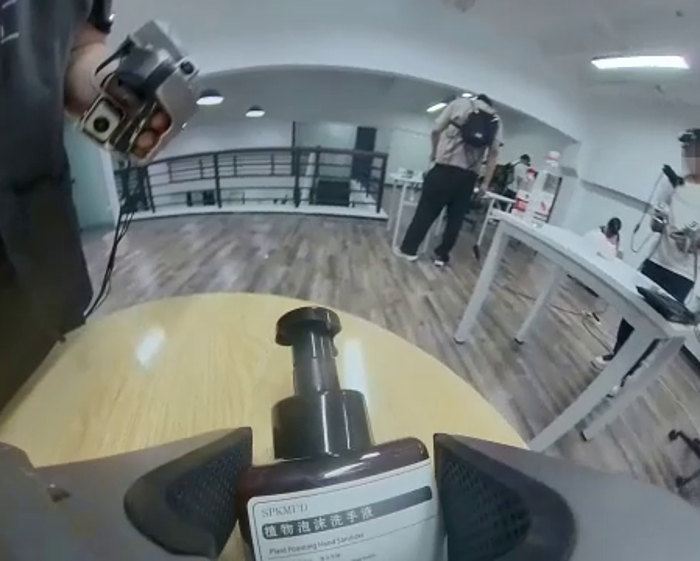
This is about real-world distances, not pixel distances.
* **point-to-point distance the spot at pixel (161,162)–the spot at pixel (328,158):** 3.29 m.
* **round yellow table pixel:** (155,365)
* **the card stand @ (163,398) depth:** Card stand not found.
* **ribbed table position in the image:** Not visible.
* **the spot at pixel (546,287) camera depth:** 1.28 m.
